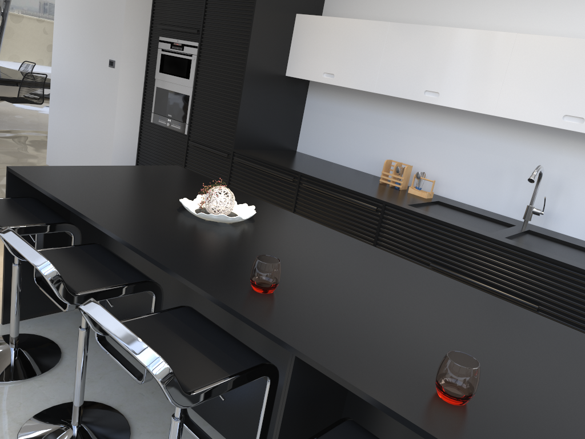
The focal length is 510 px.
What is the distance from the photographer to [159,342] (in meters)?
1.42

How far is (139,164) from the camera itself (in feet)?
17.1

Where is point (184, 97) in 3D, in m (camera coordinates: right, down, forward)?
(-0.99, -1.11, 4.63)

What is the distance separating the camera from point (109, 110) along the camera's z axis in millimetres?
4975

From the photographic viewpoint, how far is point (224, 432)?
2.04 meters

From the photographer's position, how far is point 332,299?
1651 millimetres

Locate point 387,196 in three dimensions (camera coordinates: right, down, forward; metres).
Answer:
(0.65, -0.16, 3.49)

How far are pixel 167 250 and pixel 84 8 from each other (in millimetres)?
4375

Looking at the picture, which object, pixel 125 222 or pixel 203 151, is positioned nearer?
pixel 125 222

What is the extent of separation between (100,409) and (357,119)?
3113 millimetres

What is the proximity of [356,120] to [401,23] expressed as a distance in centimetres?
95

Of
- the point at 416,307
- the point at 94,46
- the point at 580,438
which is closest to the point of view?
the point at 580,438

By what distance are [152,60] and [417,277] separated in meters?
3.88

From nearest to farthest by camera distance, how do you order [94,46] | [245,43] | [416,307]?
[416,307] < [245,43] < [94,46]

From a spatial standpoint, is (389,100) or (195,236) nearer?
(195,236)

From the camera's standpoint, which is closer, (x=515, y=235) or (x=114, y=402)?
(x=114, y=402)

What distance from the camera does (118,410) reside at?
87.1 inches

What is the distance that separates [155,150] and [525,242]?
349 centimetres

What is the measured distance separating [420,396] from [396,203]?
7.34 feet

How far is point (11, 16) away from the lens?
10.5 meters

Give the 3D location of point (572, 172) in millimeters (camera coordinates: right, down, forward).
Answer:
(1839, -306, 3332)

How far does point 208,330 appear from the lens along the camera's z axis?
154 centimetres

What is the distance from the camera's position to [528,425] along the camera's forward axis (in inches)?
46.0
